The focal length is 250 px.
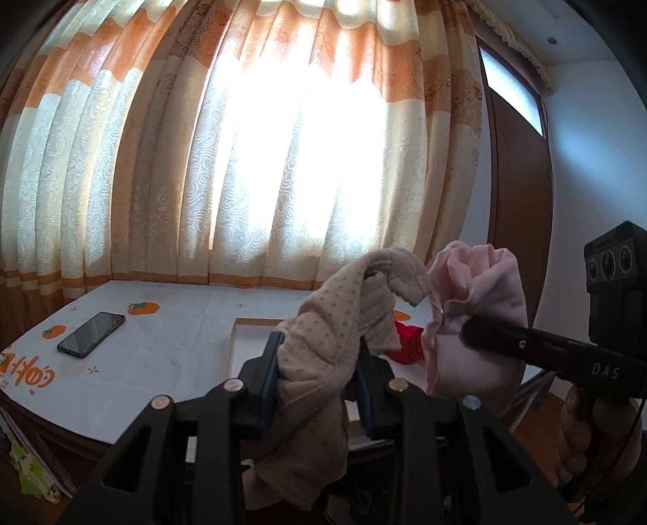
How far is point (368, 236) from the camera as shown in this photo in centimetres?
80.2

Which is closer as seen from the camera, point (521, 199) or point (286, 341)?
point (286, 341)

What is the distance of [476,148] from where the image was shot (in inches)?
29.28

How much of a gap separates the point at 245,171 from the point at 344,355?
25.92 inches

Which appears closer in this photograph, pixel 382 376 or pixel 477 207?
pixel 382 376

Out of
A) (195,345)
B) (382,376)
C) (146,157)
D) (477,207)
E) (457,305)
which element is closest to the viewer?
(382,376)

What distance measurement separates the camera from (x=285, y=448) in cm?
8.3

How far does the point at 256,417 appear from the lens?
0.217ft

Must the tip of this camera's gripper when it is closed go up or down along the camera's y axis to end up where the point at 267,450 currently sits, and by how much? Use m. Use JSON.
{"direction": "down", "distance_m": 0.039}

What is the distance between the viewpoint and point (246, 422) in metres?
0.064

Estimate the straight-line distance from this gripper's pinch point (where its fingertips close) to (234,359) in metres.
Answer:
0.246

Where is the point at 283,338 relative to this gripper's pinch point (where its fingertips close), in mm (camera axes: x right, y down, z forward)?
(-14, -7, -25)

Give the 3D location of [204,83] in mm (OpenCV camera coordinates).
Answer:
(-327, -560, 503)

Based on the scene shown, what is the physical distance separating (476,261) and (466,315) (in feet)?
0.128

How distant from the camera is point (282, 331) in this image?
0.108 metres

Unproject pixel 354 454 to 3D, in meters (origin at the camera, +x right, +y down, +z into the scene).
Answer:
(0.035, 0.170, 0.187)

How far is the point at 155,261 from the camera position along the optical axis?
0.610 m

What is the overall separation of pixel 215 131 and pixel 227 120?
51 millimetres

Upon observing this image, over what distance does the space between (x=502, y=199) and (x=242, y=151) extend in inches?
45.50

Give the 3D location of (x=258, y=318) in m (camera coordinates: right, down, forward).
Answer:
(-0.110, 0.082, 0.452)

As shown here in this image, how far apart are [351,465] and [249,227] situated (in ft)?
2.068

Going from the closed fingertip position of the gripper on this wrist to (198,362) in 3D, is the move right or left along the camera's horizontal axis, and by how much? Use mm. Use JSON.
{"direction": "left", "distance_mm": 164}

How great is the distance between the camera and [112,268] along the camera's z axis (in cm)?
55.3

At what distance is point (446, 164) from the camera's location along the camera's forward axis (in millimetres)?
797

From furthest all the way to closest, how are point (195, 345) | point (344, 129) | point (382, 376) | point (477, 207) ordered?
point (477, 207), point (344, 129), point (195, 345), point (382, 376)

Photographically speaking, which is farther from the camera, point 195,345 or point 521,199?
point 521,199

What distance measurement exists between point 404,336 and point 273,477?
0.326 m
